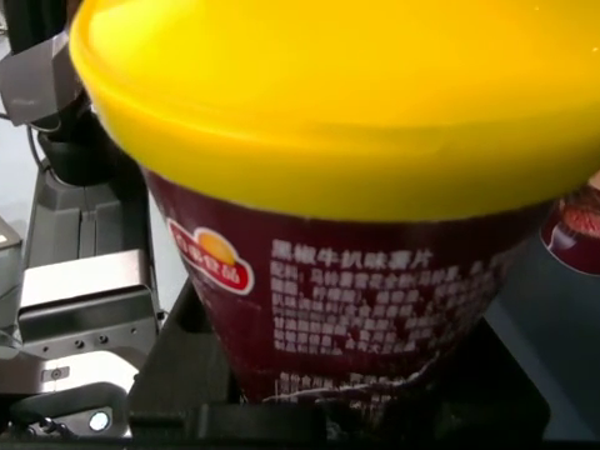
I need to know which is nearer the camera, the spot at <0, 221> or the spot at <406, 379>. Closer: the spot at <406, 379>
Depth-wise, the spot at <108, 204> or the spot at <594, 263>: which comes first? the spot at <594, 263>
Is the spot at <181, 329> nearer to the point the photo was taken from than the spot at <109, 335>? (yes/no) yes
What's the range from the camera to the spot at <370, 371>? 6.5 cm or so.
What's the spatial distance between the spot at <181, 329> and the spot at <108, 204>? Close to 48.4 cm.
Estimate how far the spot at <0, 221> lies from the spot at <594, 263> in the physical scene. It's about 181.4 cm.
